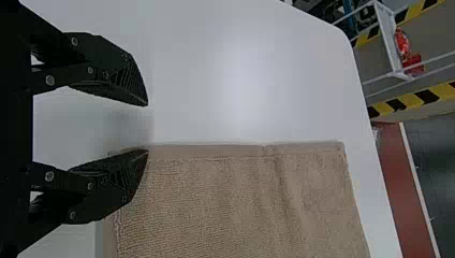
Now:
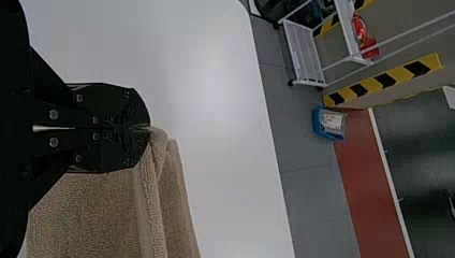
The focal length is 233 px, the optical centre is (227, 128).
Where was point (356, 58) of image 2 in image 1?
[399, 74]
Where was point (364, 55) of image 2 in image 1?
[407, 71]
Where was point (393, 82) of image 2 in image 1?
[436, 98]
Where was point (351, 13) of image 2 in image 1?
[393, 28]
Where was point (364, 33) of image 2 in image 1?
[407, 49]
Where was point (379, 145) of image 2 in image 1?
[410, 162]
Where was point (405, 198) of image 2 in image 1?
[437, 216]
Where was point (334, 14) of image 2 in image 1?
[371, 27]
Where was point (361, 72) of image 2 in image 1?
[399, 87]
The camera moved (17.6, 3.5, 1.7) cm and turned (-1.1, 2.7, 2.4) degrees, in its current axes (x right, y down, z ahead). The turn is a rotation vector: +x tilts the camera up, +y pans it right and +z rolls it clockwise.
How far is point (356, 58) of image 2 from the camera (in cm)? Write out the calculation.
Match in image 1: (399, 74)
Lens distortion: small
Corrected for the turn = (399, 74) rotated by (1.1, -2.7, -2.4) degrees = (381, 64)
Shift in x = 381 − 356 = 25 px
Pixels from centre = 381 − 227 = 154 px
Depth = (focal length × move right − pixels from centre × move ahead) / shift = (233 × 17.6 − 154 × 1.7) / 25 = (4100.8 − 261.8) / 25 = 3839 / 25 = 153.6 cm
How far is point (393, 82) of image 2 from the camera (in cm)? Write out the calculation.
Match in image 1: (436, 98)
Lens distortion: small
Corrected for the turn = (436, 98) rotated by (1.1, -2.7, -2.4) degrees = (416, 87)
Shift in x = 416 − 393 = 23 px
Pixels from centre = 416 − 227 = 189 px
Depth = (focal length × move right − pixels from centre × move ahead) / shift = (233 × 17.6 − 189 × 1.7) / 23 = (4100.8 − 321.3) / 23 = 3779.5 / 23 = 164.3 cm
